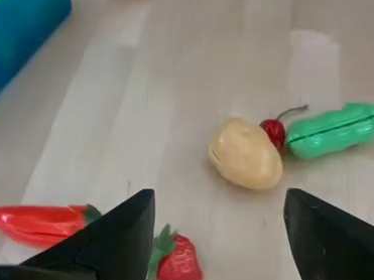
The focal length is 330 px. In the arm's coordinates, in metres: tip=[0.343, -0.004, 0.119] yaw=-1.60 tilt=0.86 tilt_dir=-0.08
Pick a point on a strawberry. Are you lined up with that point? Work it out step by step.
Strawberry: pixel (179, 261)
Going straight down, the gripper lands at: (190, 261)
Gap right in the image ≈ -0.007 m
Gap up in the image ≈ 0.000 m
Image right, in the arm's axes = (cos(yaw), sin(yaw)) = (cos(-1.60), sin(-1.60)) = (-0.029, -1.000)
Image up, in the arm's axes = (-sin(yaw), cos(yaw)) = (1.000, -0.029)
Move = gap right * image right + gap up * image up = -0.007 * (-0.029, -1.000) + 0.000 * (1.000, -0.029) = (0.000, 0.007) m
Goal = tip + move = (0.343, -0.004) + (0.000, 0.007) = (0.343, 0.003) m
Length of the move = sqrt(0.000^2 + 0.007^2) = 0.007 m
Lined up (within 0.02 m)? 0.007 < 0.02, so yes
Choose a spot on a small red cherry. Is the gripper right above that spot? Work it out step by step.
Small red cherry: pixel (273, 130)
Going straight down, the gripper lands at: (190, 261)
Gap right in the image ≈ 0.063 m
Gap up in the image ≈ 0.096 m
Image right, in the arm's axes = (cos(yaw), sin(yaw)) = (cos(-1.60), sin(-1.60)) = (-0.029, -1.000)
Image up, in the arm's axes = (-sin(yaw), cos(yaw)) = (1.000, -0.029)
Move = gap right * image right + gap up * image up = 0.063 * (-0.029, -1.000) + 0.096 * (1.000, -0.029) = (0.094, -0.066) m
Goal = tip + move = (0.343, -0.004) + (0.094, -0.066) = (0.437, -0.070) m
Length of the move = sqrt(0.094^2 + (-0.066)^2) = 0.115 m
Lined up (within 0.02 m)? 0.115 >= 0.02, so no
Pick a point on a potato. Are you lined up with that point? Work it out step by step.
Potato: pixel (246, 153)
Going straight down, the gripper lands at: (190, 261)
Gap right in the image ≈ 0.037 m
Gap up in the image ≈ 0.069 m
Image right, in the arm's axes = (cos(yaw), sin(yaw)) = (cos(-1.60), sin(-1.60)) = (-0.029, -1.000)
Image up, in the arm's axes = (-sin(yaw), cos(yaw)) = (1.000, -0.029)
Move = gap right * image right + gap up * image up = 0.037 * (-0.029, -1.000) + 0.069 * (1.000, -0.029) = (0.068, -0.039) m
Goal = tip + move = (0.343, -0.004) + (0.068, -0.039) = (0.411, -0.043) m
Length of the move = sqrt(0.068^2 + (-0.039)^2) = 0.078 m
Lined up (within 0.02 m)? 0.078 >= 0.02, so no
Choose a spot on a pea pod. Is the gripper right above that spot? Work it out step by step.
Pea pod: pixel (338, 130)
Going straight down, the gripper lands at: (190, 261)
Gap right in the image ≈ 0.108 m
Gap up in the image ≈ 0.092 m
Image right, in the arm's axes = (cos(yaw), sin(yaw)) = (cos(-1.60), sin(-1.60)) = (-0.029, -1.000)
Image up, in the arm's axes = (-sin(yaw), cos(yaw)) = (1.000, -0.029)
Move = gap right * image right + gap up * image up = 0.108 * (-0.029, -1.000) + 0.092 * (1.000, -0.029) = (0.089, -0.111) m
Goal = tip + move = (0.343, -0.004) + (0.089, -0.111) = (0.432, -0.115) m
Length of the move = sqrt(0.089^2 + (-0.111)^2) = 0.142 m
Lined up (within 0.02 m)? 0.142 >= 0.02, so no
